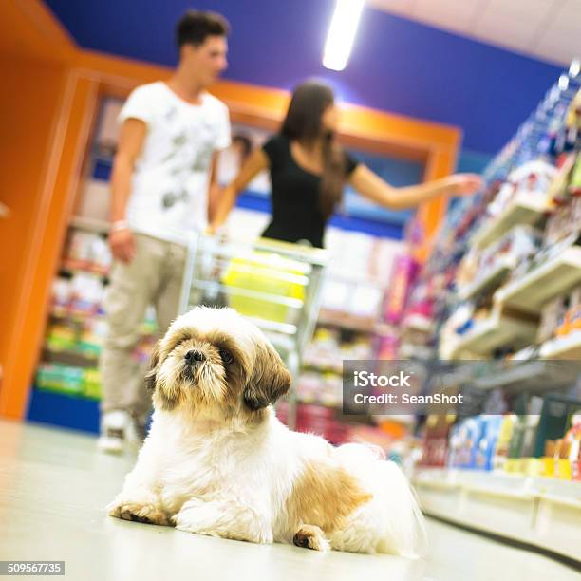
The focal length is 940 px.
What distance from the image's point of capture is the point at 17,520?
64.8 inches

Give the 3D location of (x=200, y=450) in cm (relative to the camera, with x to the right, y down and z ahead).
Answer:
(-19, 34, 201)

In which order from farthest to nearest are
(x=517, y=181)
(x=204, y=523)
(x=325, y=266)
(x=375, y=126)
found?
(x=375, y=126) > (x=517, y=181) > (x=325, y=266) > (x=204, y=523)

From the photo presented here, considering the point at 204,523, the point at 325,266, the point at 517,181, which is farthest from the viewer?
the point at 517,181

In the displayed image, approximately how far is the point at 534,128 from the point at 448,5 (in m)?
3.79

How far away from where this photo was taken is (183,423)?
6.64 ft

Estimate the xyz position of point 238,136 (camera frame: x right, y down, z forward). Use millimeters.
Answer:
(-483, -1439, 8781)

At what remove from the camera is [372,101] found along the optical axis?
896 cm

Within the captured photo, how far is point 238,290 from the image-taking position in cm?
398

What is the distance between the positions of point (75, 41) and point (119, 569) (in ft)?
26.9

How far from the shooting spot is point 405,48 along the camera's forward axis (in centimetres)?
898

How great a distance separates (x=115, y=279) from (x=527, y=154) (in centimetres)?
240

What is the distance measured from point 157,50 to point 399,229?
9.41 feet

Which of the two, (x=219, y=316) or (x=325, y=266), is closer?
(x=219, y=316)

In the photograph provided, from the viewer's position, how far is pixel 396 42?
29.4 feet

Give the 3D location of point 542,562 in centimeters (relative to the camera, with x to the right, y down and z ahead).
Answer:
(82, 88, 306)

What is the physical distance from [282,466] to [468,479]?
2428 millimetres

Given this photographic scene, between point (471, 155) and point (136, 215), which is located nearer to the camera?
point (136, 215)

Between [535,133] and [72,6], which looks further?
[72,6]

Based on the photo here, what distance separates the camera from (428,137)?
8656mm

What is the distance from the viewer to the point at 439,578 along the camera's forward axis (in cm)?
204

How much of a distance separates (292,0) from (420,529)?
7.13m

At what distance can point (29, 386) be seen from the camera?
819 cm
